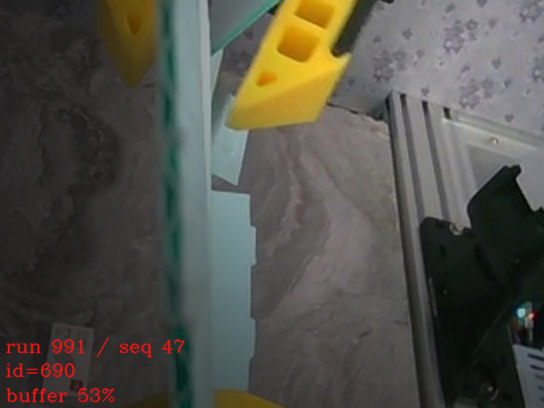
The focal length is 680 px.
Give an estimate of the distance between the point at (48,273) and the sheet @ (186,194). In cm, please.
about 49.0 centimeters
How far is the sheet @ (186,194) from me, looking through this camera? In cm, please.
about 5.5 centimeters
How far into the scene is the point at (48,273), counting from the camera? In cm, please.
about 51.3 centimeters
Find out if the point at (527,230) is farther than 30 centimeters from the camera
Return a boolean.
true
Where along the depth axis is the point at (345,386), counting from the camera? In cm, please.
about 54.6 centimeters
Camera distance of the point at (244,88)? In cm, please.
about 20.1 centimeters
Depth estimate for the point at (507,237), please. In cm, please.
about 55.0 centimeters
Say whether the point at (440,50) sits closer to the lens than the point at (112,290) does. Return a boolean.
false
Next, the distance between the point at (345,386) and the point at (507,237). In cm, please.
about 17.2 centimeters
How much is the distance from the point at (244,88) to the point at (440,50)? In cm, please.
about 66.8 centimeters
